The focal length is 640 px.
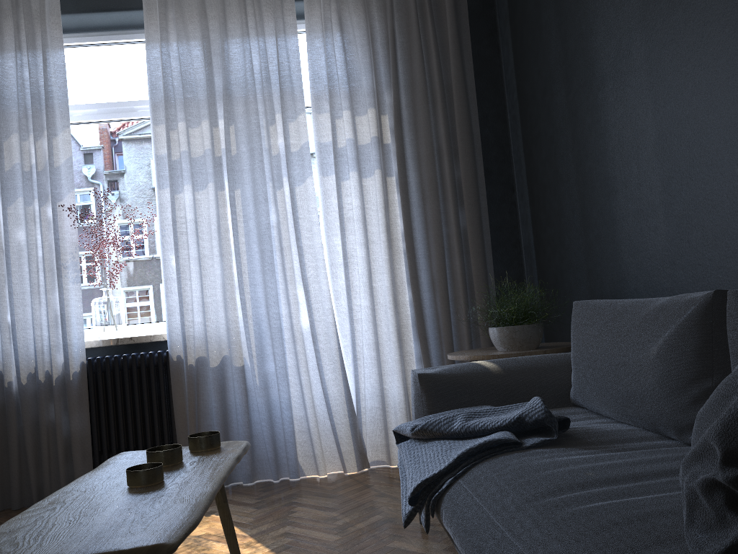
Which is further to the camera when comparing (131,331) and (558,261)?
(131,331)

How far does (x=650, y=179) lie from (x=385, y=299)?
1.59m

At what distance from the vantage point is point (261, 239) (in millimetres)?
3465

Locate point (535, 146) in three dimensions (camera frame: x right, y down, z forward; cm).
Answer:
(90, -76, 345)

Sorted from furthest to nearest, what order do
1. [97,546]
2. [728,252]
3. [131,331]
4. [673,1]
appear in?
1. [131,331]
2. [673,1]
3. [728,252]
4. [97,546]

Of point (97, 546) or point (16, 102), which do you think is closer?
point (97, 546)

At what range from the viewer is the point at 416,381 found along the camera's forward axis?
7.90 ft

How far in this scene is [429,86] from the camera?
3631 mm

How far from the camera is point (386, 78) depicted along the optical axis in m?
3.62

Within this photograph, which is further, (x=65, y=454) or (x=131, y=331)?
(x=131, y=331)

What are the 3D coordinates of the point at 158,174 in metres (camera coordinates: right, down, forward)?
(-1.15, -0.62, 3.49)

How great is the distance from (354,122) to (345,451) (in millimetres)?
1799

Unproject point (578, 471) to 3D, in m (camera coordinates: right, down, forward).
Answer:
(0.47, 0.41, 1.42)

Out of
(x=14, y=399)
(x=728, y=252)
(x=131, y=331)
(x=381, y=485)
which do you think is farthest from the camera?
(x=131, y=331)

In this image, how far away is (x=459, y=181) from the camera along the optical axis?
363 centimetres

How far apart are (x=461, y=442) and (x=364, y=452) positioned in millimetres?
1628

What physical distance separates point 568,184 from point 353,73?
1351mm

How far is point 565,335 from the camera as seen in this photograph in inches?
129

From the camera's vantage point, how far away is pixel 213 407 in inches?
134

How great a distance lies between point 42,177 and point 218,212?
0.94m

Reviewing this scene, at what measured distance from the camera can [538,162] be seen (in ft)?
11.2

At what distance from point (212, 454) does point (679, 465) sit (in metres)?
1.01

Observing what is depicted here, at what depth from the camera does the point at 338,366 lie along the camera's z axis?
3.46 m
